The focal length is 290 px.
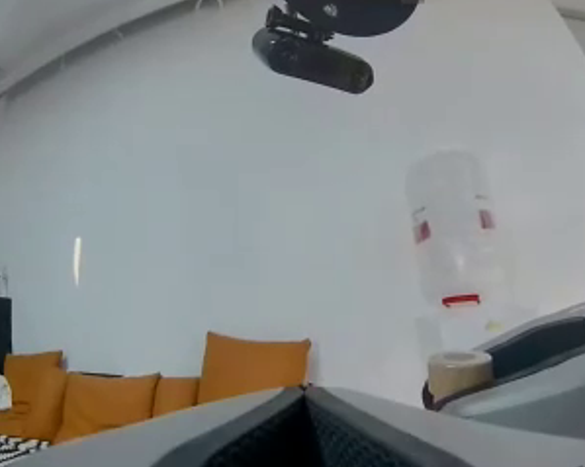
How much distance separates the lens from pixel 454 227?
0.837 metres

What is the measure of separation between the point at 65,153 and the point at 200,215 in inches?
45.04

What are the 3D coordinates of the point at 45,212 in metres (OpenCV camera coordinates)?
(-1.502, -0.149, 1.510)

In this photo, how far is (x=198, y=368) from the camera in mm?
1130

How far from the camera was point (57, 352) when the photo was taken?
124.7 centimetres

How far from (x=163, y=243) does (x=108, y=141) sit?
767mm

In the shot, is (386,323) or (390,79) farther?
(390,79)

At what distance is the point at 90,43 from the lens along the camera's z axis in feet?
5.987

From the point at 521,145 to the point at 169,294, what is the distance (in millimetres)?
1700

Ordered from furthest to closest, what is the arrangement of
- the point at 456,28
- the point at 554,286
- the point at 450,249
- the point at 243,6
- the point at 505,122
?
the point at 243,6 → the point at 456,28 → the point at 505,122 → the point at 554,286 → the point at 450,249

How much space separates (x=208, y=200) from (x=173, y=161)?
1.009 feet

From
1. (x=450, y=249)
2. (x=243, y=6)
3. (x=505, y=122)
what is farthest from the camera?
(x=243, y=6)

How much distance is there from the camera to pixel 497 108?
1.144 m

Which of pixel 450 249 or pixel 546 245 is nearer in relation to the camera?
pixel 450 249

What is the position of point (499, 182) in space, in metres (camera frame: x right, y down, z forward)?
(0.864, -0.223, 1.073)

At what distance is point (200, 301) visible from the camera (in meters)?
1.198

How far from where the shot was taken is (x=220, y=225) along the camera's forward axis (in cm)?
125.8

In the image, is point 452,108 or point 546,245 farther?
point 452,108

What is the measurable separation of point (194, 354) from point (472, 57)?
6.291ft

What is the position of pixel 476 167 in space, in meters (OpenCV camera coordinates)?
(0.602, -0.226, 0.866)

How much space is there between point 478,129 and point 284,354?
124.5 centimetres

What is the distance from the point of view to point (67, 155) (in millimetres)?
1571

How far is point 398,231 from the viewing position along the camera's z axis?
1.107 m
